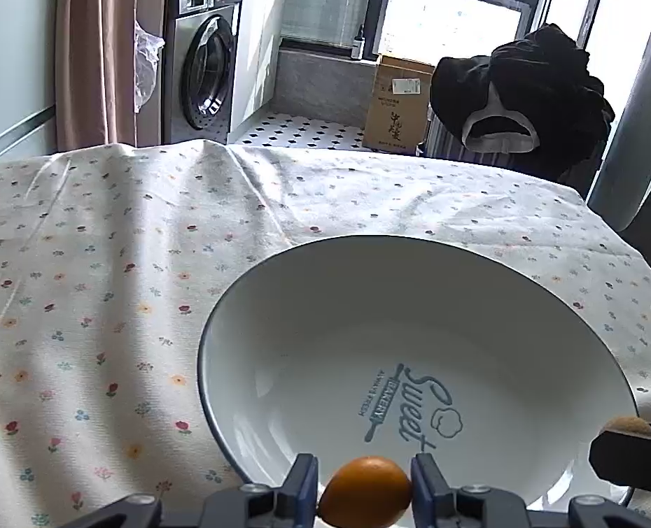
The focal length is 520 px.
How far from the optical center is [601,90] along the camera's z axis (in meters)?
1.111

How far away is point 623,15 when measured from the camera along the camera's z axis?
1.387 metres

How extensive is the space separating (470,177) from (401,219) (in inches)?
5.56

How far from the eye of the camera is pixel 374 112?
7.923ft

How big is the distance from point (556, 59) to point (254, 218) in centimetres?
103.3

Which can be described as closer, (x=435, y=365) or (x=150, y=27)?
(x=435, y=365)

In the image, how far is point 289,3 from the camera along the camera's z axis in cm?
263.0

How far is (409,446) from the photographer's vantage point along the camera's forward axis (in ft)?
0.725

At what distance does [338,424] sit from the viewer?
0.227 meters

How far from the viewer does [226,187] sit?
413mm

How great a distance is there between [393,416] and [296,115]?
271.4 cm

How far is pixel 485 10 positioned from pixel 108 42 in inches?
82.34

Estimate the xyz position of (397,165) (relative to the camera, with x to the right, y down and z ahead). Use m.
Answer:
(0.069, -0.098, 0.503)

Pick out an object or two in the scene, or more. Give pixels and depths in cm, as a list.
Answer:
- small orange fruit (366, 493): 12.7 cm
- white plate (303, 324): 26.3 cm

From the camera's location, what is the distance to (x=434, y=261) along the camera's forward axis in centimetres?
29.9

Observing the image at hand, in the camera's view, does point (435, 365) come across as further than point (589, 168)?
No

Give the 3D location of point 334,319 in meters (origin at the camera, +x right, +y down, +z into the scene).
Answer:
(0.005, 0.029, 0.273)

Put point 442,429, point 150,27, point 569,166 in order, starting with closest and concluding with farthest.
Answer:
point 442,429 < point 569,166 < point 150,27
